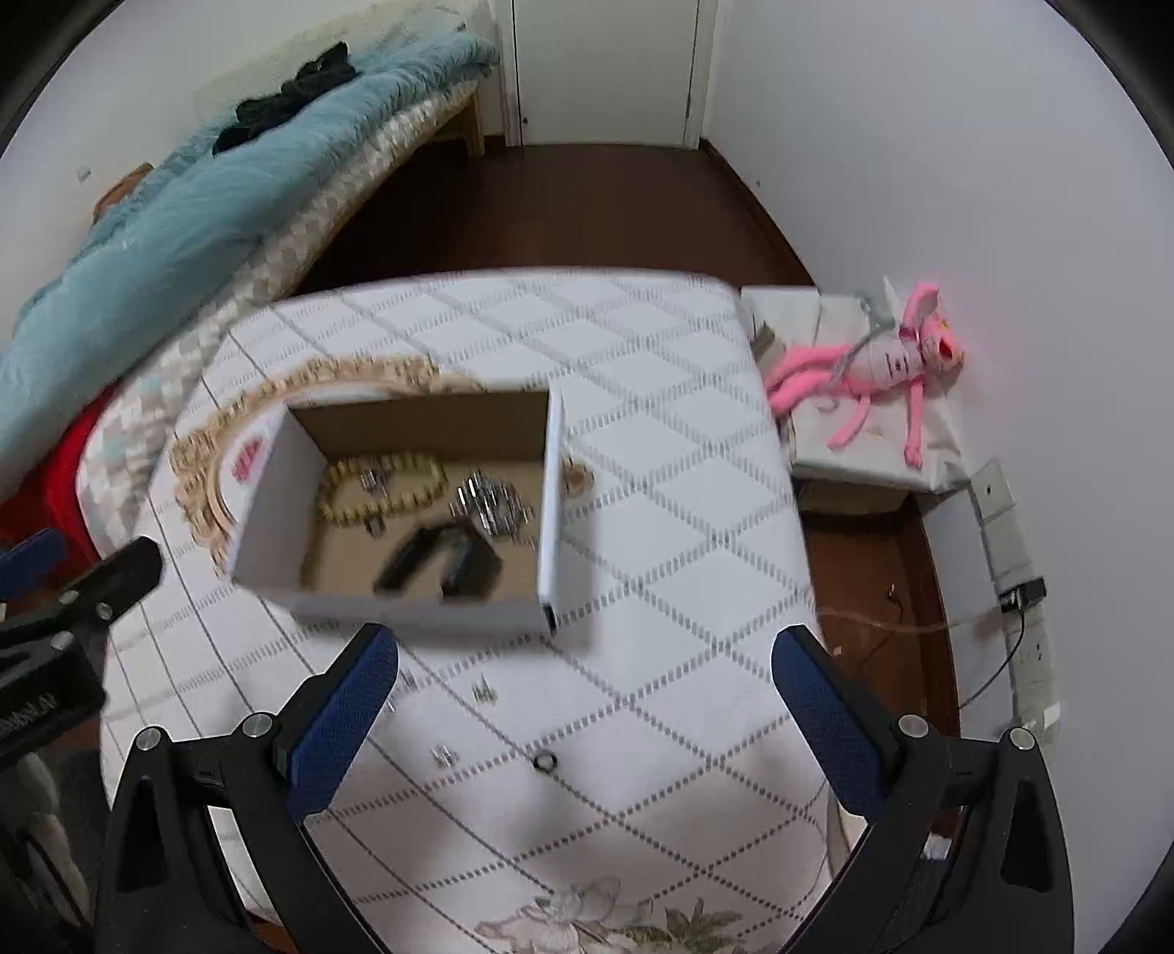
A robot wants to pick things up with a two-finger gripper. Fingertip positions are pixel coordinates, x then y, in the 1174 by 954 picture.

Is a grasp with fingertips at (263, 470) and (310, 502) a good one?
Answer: Yes

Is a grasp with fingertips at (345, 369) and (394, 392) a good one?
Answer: No

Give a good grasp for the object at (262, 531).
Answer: [[393, 639], [403, 590]]

